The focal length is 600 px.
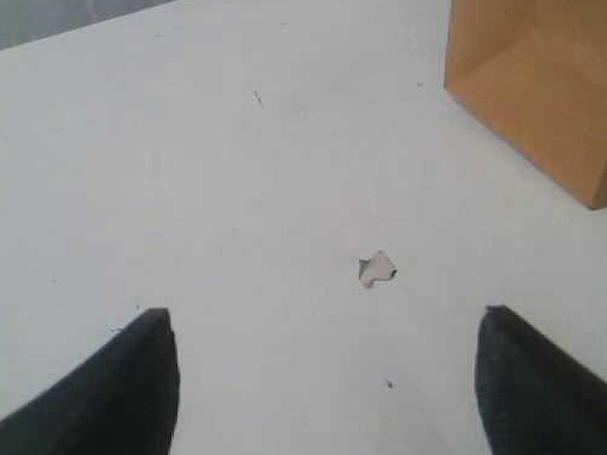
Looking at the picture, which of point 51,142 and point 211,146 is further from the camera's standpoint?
point 51,142

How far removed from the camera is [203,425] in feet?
0.918

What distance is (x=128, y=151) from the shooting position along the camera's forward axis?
1.515 ft

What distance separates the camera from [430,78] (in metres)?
0.457

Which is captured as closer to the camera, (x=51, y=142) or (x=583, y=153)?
(x=583, y=153)

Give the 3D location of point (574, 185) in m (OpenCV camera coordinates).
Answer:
(0.148, -0.023, 0.325)

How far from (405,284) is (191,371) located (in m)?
0.117

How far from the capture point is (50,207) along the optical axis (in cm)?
42.6

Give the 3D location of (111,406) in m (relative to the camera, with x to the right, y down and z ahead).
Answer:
(-0.028, 0.026, 0.089)

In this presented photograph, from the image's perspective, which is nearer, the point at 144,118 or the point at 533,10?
the point at 533,10

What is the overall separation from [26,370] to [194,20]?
419 millimetres

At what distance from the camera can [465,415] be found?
259mm

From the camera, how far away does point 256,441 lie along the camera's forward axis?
0.884 ft

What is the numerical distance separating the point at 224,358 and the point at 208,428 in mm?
36

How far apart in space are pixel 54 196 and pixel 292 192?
17.8 cm

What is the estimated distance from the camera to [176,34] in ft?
1.983

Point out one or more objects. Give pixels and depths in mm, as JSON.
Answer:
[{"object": "bag", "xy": [575, 61], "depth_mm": 283}]

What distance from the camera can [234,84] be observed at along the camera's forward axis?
1.661ft
